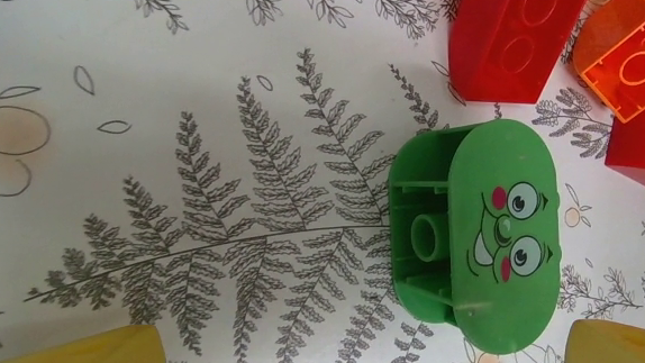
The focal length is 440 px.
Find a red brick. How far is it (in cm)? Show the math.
Position in the image: (517, 15)
Endpoints: (460, 3), (567, 42)
Size in pixels = sqrt((567 - 460)**2 + (42 - 3)**2) = 114 px
Physical size ~ 3.7 cm
Depth = focal length * physical size / size in pixels = 440 * 3.7 / 114 = 14.3 cm
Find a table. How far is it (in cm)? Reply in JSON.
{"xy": [163, 80], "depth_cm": 10.9}
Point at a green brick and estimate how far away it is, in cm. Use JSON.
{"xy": [478, 235], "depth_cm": 11.2}
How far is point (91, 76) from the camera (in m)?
0.102
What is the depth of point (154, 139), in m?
0.108
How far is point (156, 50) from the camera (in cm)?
10.8
